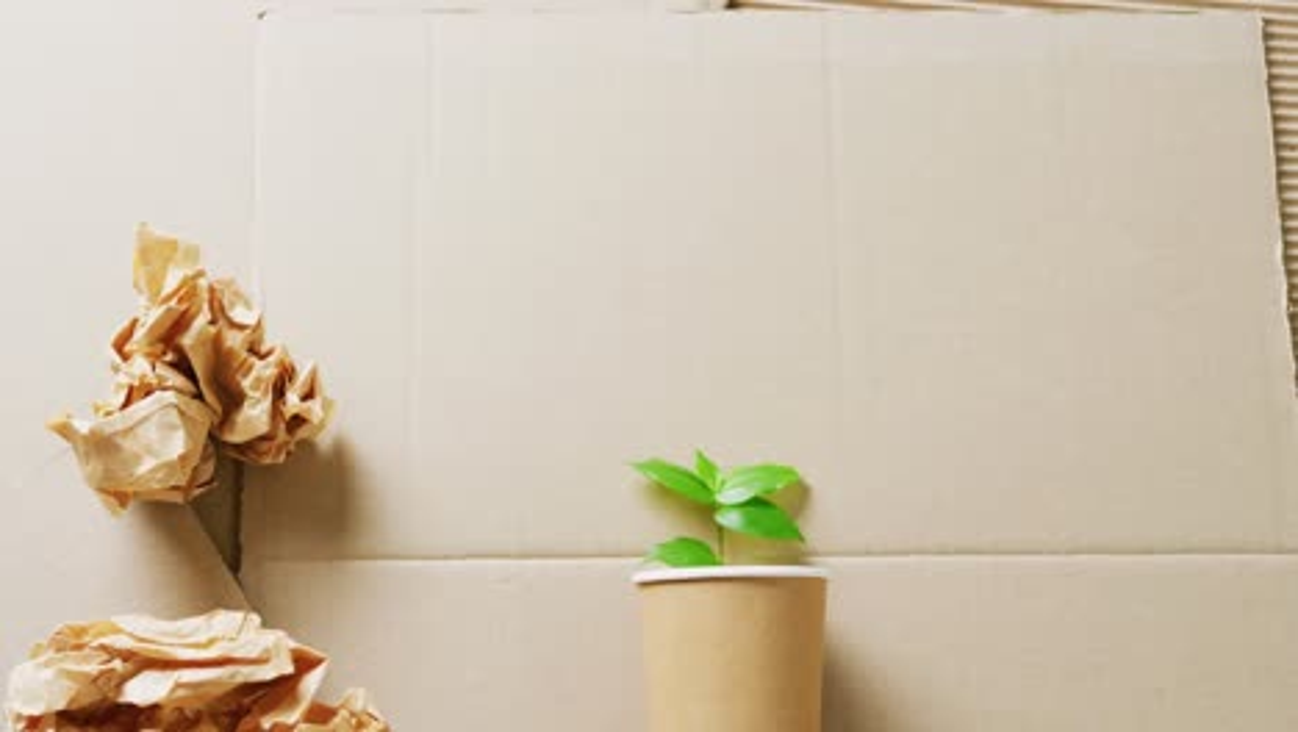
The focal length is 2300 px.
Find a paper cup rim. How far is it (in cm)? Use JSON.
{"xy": [728, 572], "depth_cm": 102.6}
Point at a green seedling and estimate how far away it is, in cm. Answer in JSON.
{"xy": [725, 506], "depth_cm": 111.2}
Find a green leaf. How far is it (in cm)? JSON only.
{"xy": [758, 519], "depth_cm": 110.4}
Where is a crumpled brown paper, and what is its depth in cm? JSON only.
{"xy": [189, 386], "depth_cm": 107.7}
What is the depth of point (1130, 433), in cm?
114.4
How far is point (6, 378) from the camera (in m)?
1.132
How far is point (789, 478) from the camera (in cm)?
111.1
